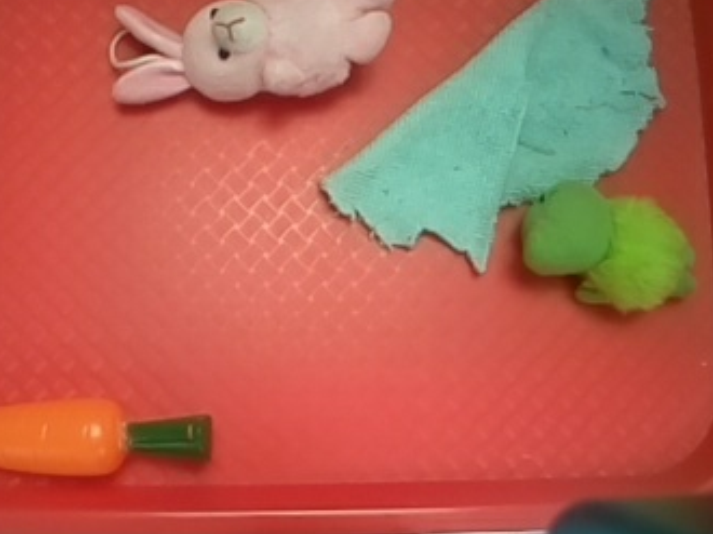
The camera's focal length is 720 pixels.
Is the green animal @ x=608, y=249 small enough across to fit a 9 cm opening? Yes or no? Yes
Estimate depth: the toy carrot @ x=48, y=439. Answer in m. 0.26 m
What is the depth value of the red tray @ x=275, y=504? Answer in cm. 27 cm
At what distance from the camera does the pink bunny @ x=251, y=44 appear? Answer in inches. 10 in
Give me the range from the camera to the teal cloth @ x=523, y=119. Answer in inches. 11 in
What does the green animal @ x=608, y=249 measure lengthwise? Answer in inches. 3 in
